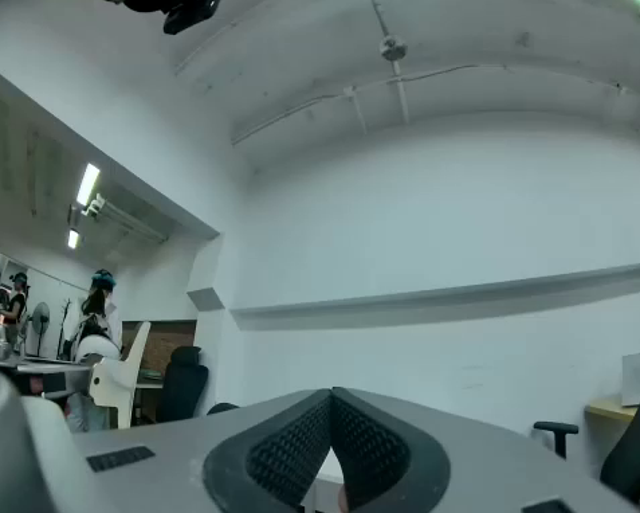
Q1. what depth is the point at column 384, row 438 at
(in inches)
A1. Close to 2.2 in.

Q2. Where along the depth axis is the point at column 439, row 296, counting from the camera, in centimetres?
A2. Its depth is about 106.6 cm.

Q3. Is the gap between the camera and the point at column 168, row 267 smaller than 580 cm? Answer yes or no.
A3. yes

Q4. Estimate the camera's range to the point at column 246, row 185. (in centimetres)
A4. Close to 223.4 cm.

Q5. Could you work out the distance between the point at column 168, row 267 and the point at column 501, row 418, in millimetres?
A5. Close to 3825 mm.

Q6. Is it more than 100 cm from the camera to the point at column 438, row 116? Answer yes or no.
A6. yes

